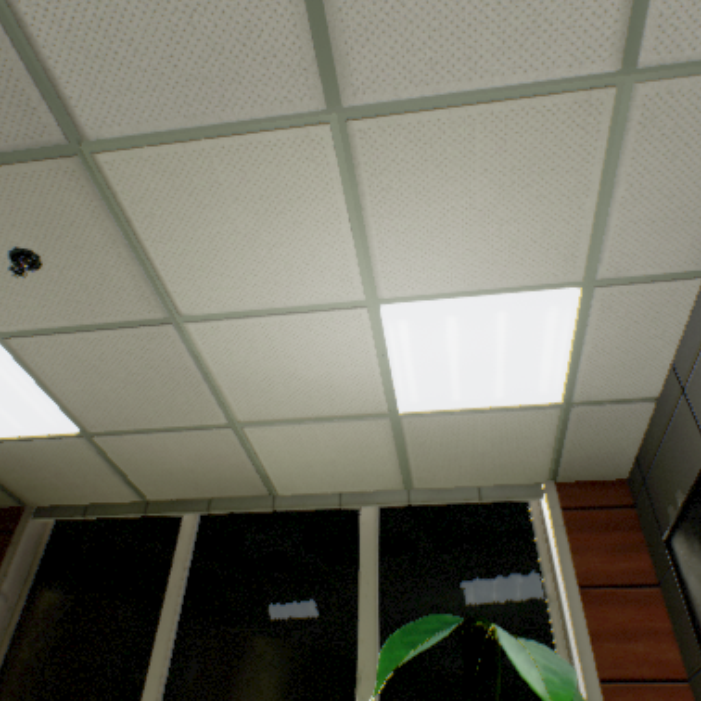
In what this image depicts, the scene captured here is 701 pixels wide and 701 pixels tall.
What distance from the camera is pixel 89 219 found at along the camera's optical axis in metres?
2.49

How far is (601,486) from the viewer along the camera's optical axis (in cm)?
418

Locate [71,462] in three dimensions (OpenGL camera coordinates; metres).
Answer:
(-1.94, -0.76, -4.21)

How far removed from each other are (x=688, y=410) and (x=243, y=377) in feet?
7.62

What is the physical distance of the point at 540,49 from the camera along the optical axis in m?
1.87

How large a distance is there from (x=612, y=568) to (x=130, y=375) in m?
3.18

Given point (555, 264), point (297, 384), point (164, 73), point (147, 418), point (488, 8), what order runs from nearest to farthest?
point (488, 8) → point (164, 73) → point (555, 264) → point (297, 384) → point (147, 418)

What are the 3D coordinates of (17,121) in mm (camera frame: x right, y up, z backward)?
(-1230, 853, -2135)

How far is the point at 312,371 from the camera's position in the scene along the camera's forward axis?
10.8 ft

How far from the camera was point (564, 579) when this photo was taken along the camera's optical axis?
12.6ft

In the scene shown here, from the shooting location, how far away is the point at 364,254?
8.61 feet

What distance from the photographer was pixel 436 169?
2.25 metres

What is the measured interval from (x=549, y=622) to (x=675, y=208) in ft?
9.01

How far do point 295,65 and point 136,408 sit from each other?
7.95 ft

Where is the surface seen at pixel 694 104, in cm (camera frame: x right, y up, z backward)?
(120, 86, -201)

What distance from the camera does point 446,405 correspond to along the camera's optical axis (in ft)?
11.5

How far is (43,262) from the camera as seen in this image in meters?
2.70

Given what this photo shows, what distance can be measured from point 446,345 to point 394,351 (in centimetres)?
27

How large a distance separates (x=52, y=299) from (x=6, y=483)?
228 cm

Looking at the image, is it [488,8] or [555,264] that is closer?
[488,8]

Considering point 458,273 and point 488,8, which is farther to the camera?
point 458,273

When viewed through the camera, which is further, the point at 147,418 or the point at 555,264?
the point at 147,418

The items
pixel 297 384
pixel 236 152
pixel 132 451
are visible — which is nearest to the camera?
pixel 236 152
